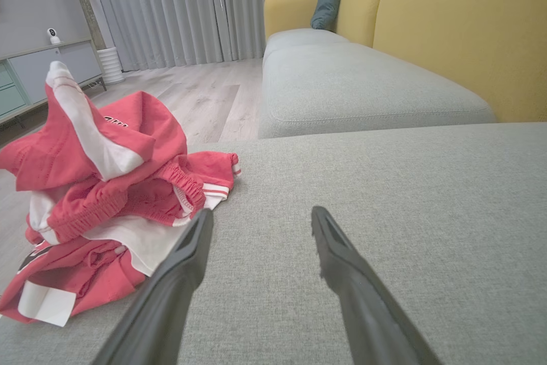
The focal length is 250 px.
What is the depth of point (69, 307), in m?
0.19
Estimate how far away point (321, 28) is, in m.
2.04
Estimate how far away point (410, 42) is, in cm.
97.6
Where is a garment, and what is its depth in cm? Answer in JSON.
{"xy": [120, 186], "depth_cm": 18.9}
